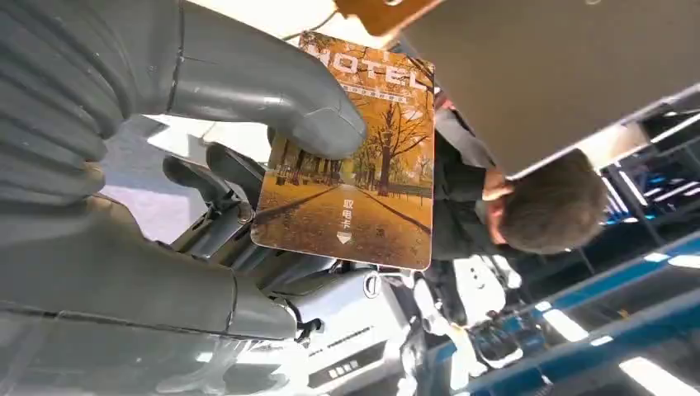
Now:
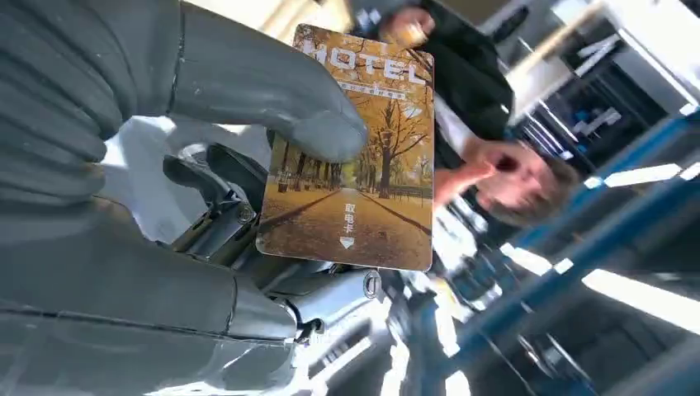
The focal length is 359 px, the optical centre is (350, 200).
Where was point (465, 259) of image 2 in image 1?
[491, 311]
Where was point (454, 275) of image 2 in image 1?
[474, 327]
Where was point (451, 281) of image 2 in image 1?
[471, 332]
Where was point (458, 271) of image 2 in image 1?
[481, 322]
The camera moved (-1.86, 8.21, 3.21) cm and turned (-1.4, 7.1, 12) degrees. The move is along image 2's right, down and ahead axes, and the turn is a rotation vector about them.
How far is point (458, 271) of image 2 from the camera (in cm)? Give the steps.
Same point in image 1: (481, 322)
Lens distortion: small
Without the rotation = (481, 322) rotated by (1.4, -7.1, -12) degrees = (452, 284)
Disparity in y = 284 - 271 = 13 px
Pixels from centre = 284 - 200 = 84 px
Depth = (focal length * move down - pixels from centre * move ahead) / disparity = (359 * 8.21 - 84 * 3.21) / 13 = (2947.39 - 269.64) / 13 = 2677.75 / 13 = 206.0 cm
